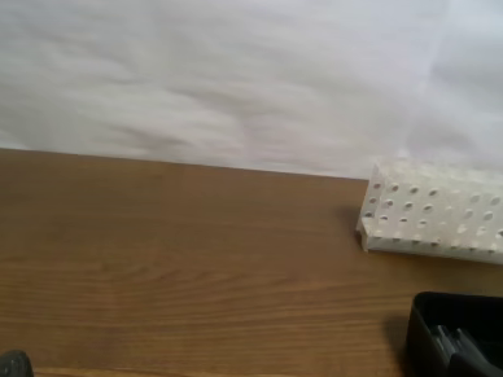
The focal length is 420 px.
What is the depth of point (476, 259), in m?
0.483
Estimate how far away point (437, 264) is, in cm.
46.7
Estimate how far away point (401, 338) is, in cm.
35.8
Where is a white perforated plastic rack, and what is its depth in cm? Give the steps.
Position in the image: (441, 210)
Edge pixels: (448, 257), (461, 170)
Size in pixels = sqrt((461 - 448)^2 + (257 - 170)^2) = 88 px
Physical size: about 10.1 cm
Distance from the camera = focal length * physical size / size in pixels = 420 * 10.1 / 88 = 48.2 cm
